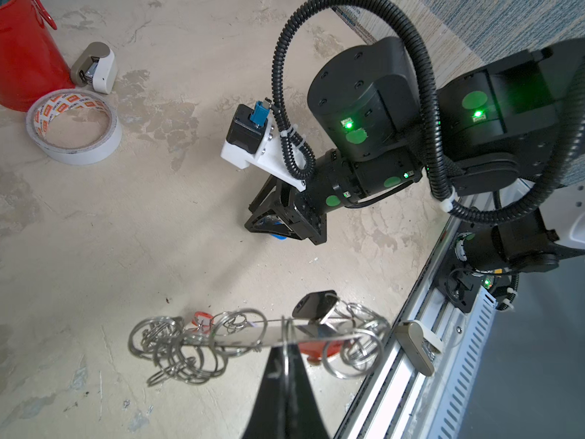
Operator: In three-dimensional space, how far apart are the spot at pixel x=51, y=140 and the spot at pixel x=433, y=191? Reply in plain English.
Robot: Close to 43.0 cm.
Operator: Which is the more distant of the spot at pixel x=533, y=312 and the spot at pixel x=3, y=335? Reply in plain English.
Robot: The spot at pixel x=533, y=312 is further.
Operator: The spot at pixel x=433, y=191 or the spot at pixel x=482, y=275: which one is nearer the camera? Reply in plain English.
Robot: The spot at pixel x=433, y=191 sits closer.
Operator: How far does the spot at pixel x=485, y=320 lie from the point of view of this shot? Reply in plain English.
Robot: Depth: 42.5 cm.
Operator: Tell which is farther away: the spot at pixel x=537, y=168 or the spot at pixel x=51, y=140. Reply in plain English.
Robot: It would be the spot at pixel x=51, y=140.
